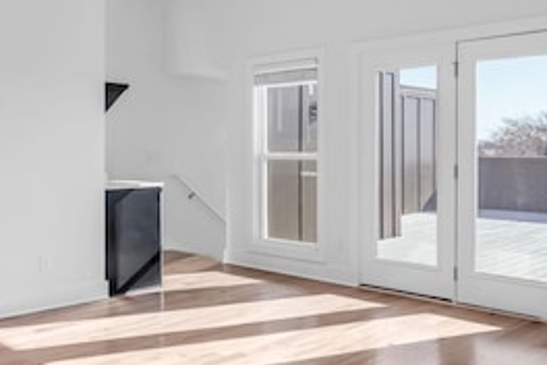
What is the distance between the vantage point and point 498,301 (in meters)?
5.79

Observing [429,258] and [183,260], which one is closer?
[429,258]

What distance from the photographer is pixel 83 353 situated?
433 centimetres

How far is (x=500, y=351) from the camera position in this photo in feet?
15.4

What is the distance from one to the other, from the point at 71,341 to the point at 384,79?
3.40m

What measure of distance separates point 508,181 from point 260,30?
280 centimetres

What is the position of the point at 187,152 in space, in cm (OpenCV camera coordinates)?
(-100, -35, 825)

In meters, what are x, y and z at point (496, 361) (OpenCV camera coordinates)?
(1.24, 1.01, 4.48)

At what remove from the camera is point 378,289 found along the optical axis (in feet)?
21.2

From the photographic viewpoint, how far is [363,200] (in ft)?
21.4

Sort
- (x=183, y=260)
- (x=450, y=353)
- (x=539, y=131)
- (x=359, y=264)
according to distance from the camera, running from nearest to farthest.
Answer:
(x=450, y=353), (x=539, y=131), (x=359, y=264), (x=183, y=260)

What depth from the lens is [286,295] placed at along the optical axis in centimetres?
613

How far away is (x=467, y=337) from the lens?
5014 millimetres

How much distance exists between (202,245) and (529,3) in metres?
4.41

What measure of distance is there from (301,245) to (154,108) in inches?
98.4

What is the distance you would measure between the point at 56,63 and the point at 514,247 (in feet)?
12.1

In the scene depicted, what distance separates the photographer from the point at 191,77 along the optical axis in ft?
26.7

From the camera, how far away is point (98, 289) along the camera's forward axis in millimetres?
5774

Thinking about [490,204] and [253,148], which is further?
[253,148]

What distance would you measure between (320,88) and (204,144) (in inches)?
73.6

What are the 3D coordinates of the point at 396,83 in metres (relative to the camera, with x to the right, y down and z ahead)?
(1.02, -0.84, 6.26)

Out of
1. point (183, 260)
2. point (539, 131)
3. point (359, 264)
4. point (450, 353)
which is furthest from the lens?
point (183, 260)

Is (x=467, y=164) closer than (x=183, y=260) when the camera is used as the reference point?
Yes
